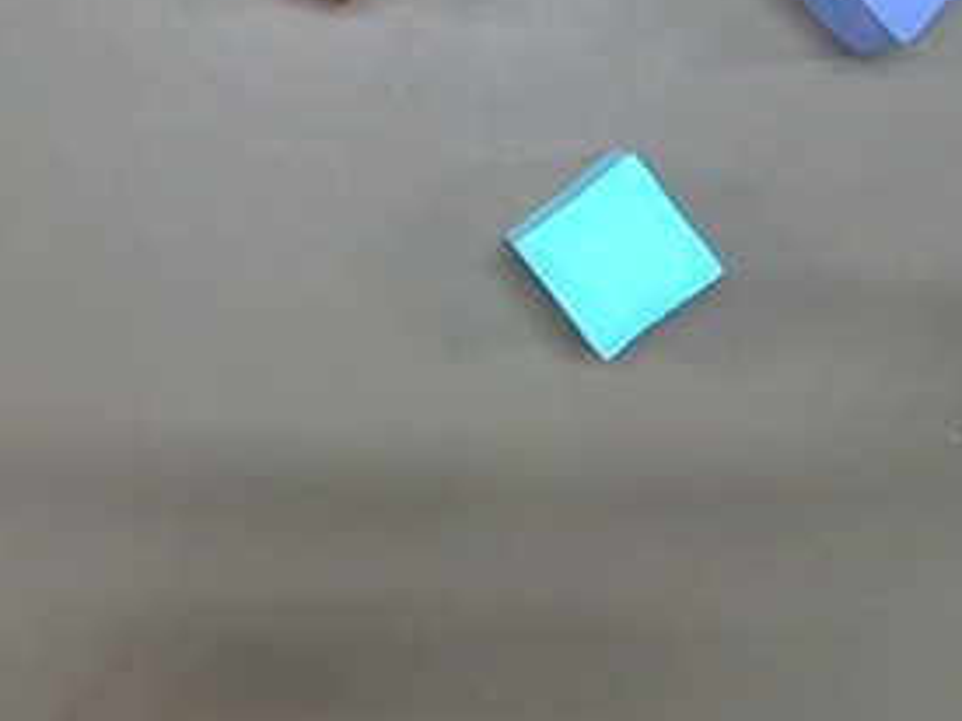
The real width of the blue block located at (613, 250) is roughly 2 in.
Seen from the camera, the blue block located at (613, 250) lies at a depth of 21 in.
